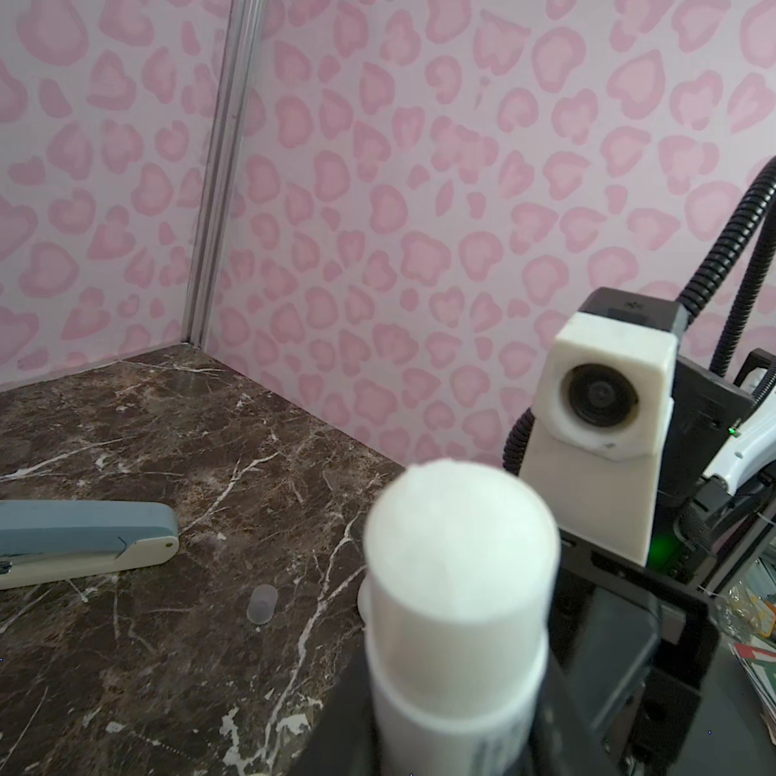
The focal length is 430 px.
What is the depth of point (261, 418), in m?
0.709
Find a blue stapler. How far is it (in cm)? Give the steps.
Pixel: (36, 542)
Edges: (61, 500), (73, 578)
Size in the image = √((73 − 61)² + (578 − 500)²) = 79 px
Real size ≈ 7.0 cm
Depth = focal length × real size / size in the image = 430 × 7.0 / 79 = 38.1 cm
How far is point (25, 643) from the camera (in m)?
0.349
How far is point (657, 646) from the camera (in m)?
0.129
